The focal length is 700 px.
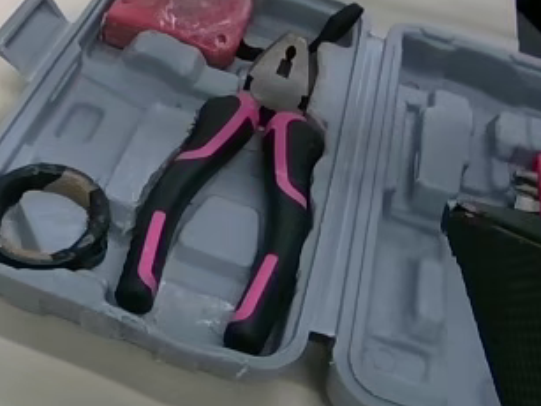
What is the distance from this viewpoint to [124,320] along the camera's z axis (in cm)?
20.2

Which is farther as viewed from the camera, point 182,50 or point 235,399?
point 182,50

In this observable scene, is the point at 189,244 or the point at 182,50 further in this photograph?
the point at 182,50

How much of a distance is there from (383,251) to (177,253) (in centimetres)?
7.3

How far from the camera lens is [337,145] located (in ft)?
0.923

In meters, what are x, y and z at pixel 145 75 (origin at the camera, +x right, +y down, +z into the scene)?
(-0.053, -0.054, 0.288)

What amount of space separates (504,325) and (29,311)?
0.161m

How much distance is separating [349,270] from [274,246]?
26 mm

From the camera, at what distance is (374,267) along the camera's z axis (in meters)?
0.249

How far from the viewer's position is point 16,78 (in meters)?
0.283

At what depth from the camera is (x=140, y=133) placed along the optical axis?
0.262 meters

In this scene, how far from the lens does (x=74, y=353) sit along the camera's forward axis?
210 millimetres

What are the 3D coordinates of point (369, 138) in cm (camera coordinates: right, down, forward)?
(3.8, -2.6, 28.4)

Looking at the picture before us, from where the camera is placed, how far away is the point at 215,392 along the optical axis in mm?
214

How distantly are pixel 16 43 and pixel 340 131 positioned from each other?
0.133 m

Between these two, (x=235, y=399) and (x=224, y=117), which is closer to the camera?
(x=235, y=399)

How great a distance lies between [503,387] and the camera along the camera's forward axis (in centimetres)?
9.4
